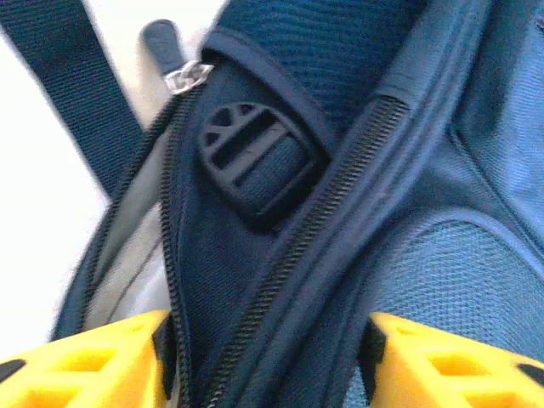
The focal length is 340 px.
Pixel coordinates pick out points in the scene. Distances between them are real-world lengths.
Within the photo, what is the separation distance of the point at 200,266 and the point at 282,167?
0.04 metres

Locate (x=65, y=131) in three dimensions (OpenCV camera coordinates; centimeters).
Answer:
(-7.3, -2.7, 12.1)

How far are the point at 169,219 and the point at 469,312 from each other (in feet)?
0.32

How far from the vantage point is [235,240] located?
103 millimetres

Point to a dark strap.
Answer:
(72, 85)

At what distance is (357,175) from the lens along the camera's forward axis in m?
0.09

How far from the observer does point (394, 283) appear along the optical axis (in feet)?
0.30

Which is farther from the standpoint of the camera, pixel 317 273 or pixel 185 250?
pixel 185 250

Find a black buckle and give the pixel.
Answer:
[251,162]

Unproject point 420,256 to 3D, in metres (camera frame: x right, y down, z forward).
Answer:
(0.044, 0.014, 0.095)

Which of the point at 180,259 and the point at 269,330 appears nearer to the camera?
the point at 269,330

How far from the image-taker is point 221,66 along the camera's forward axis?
4.25 inches

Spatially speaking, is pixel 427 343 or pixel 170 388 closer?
pixel 427 343

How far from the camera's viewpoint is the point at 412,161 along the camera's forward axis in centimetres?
8.8

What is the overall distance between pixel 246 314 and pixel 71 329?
2.40 inches

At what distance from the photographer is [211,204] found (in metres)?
0.10

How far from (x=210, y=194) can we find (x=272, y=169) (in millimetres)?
20

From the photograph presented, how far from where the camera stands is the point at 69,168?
0.12m

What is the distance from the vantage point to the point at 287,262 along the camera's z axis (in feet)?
0.26
